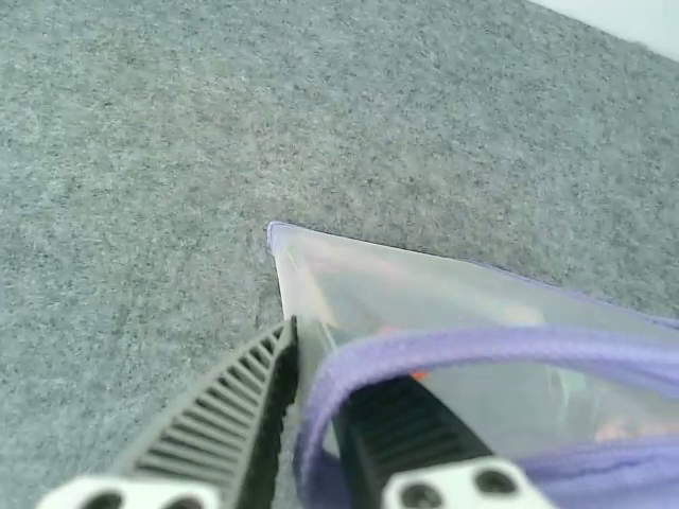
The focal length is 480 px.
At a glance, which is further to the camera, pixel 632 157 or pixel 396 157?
pixel 632 157

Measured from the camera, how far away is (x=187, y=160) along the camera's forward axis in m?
0.302

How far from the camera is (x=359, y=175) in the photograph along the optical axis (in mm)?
326

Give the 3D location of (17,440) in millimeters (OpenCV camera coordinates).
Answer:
(-156, 91, 233)

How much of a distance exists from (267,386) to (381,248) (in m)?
0.204

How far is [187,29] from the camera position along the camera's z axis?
1.100 ft

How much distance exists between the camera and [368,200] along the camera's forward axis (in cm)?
32.0

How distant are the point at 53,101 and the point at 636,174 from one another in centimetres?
42.1

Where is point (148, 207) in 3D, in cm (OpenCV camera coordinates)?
(-11.3, -2.8, 28.6)

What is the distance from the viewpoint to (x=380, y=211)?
1.048ft

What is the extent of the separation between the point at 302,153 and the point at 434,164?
9.5cm

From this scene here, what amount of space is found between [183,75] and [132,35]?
4.5 cm

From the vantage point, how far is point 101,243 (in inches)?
10.76

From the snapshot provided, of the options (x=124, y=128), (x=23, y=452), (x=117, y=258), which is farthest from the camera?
(x=124, y=128)

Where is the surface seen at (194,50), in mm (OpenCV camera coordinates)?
(-98, -140, 331)

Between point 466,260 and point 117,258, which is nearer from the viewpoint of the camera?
point 117,258

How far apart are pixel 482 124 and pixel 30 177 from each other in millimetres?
304

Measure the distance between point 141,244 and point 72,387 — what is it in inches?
3.28

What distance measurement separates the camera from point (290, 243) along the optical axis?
29.1 cm

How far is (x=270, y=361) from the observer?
0.386ft

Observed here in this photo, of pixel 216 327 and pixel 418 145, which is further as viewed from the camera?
pixel 418 145

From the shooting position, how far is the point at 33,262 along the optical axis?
0.262 meters

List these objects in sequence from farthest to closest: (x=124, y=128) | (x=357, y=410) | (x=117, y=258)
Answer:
(x=124, y=128)
(x=117, y=258)
(x=357, y=410)
